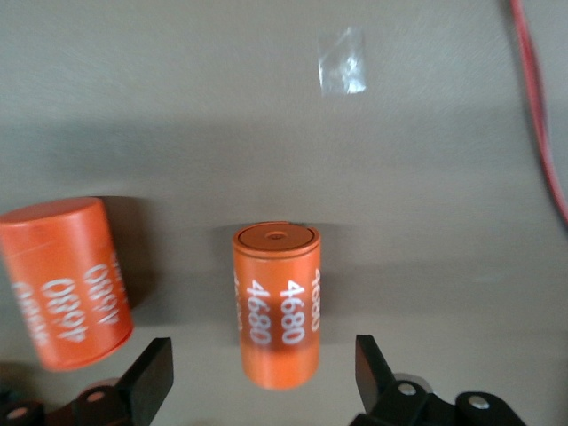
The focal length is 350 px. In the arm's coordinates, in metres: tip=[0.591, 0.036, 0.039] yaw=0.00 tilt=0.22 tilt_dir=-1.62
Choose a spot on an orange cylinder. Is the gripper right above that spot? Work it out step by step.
Orange cylinder: at (56, 243)
Where the gripper would land: (266, 334)
Gap right in the image ~ -0.099 m
Gap up in the image ~ 0.050 m
Image right, in the arm's axes = (cos(yaw), sin(yaw)) = (cos(0.00), sin(0.00)) = (1.000, 0.000)
Image up, in the arm's axes = (-sin(yaw), cos(yaw)) = (0.000, 1.000)
Move = gap right * image right + gap up * image up = -0.099 * (1.000, 0.000) + 0.050 * (0.000, 1.000) = (-0.099, 0.050) m
Target = tip + move = (0.591, 0.036) + (-0.099, 0.050) = (0.492, 0.086) m
Distance to move = sqrt((-0.099)**2 + 0.050**2) = 0.111 m
Lined up (within 0.02 m)? 0.111 >= 0.02, so no
